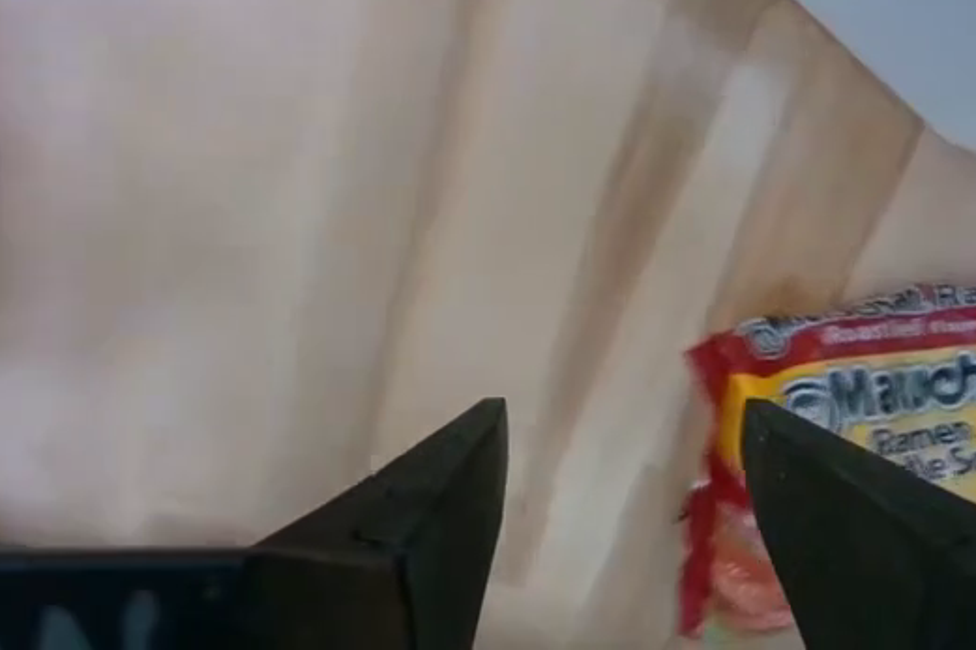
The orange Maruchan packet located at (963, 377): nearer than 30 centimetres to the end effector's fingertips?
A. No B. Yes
B
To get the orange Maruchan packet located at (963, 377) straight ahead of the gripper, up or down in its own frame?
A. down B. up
A
